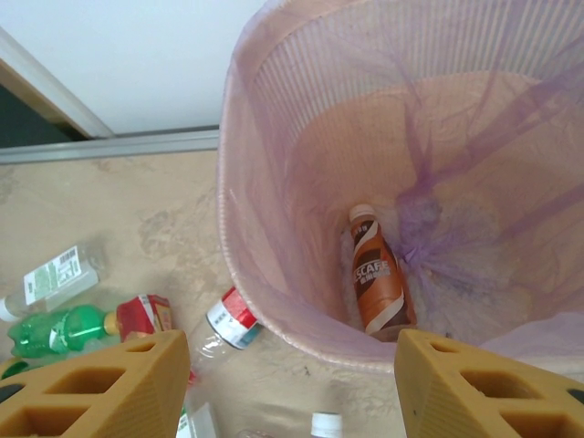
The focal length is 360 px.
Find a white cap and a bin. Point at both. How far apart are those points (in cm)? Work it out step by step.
White cap: at (327, 423), depth ≈ 35.1 cm
Bin: at (400, 105), depth ≈ 29.1 cm
Offset in the image plane ≈ 29.9 cm
Depth offset = 35.1 − 29.1 = 6.0 cm
Total distance = √(offset in the image plane² + depth offset²) = √(29.9² + 6.0²) = 30.5 cm
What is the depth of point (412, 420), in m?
0.083
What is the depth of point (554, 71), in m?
0.239
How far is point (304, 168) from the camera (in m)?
0.284
